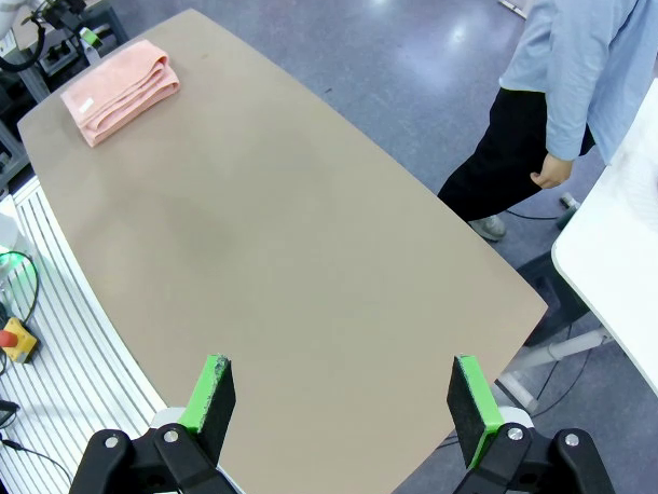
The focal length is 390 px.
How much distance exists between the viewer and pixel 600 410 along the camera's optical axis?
4.554 ft

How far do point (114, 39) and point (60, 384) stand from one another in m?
2.420

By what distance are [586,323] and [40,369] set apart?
2009 millimetres

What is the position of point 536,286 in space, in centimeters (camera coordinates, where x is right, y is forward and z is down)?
(73.8, 125.1, 13.7)

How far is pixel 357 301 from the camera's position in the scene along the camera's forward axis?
2.078 feet

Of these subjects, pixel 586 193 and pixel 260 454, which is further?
pixel 586 193

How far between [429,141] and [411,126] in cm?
12.6

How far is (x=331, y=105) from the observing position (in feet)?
6.389

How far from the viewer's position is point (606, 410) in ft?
4.552

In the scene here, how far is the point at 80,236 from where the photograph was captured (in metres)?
0.658

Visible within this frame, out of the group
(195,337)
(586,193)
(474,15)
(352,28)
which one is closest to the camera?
(195,337)

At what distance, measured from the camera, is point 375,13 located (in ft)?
7.618

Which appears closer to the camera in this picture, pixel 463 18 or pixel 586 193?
pixel 586 193

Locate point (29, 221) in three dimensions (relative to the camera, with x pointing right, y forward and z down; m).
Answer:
(-0.799, 0.826, -0.072)

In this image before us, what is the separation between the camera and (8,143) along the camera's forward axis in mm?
1486

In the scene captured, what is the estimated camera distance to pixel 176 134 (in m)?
0.756

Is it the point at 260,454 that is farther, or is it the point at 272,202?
the point at 272,202

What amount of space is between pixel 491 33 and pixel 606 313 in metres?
2.445

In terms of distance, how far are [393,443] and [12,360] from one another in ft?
2.850

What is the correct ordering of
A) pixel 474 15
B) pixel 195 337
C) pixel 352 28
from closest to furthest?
1. pixel 195 337
2. pixel 352 28
3. pixel 474 15

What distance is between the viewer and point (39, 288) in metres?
0.759

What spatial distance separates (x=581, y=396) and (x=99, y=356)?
6.027ft

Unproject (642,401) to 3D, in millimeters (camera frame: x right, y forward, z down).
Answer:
(1581, 1395, 769)
